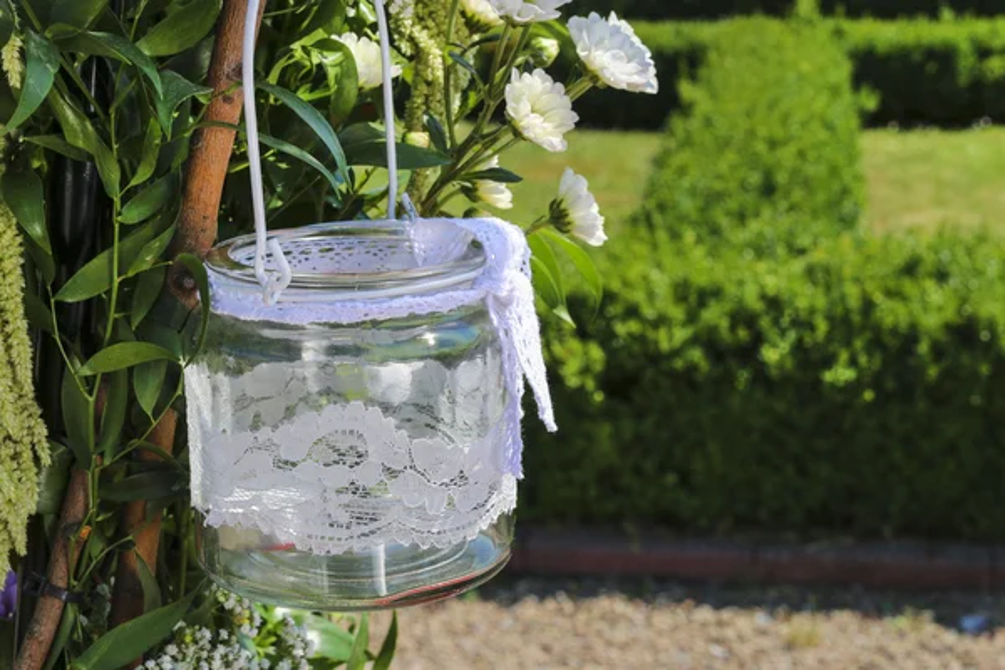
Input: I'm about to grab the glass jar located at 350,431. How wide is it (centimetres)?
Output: approximately 9.2 cm
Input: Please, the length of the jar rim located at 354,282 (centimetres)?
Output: approximately 7.9 cm
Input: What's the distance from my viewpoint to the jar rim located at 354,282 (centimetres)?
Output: approximately 58.1 cm
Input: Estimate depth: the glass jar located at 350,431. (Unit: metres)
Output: approximately 0.603 m
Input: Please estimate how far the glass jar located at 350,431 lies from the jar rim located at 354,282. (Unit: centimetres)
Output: approximately 4.8 cm
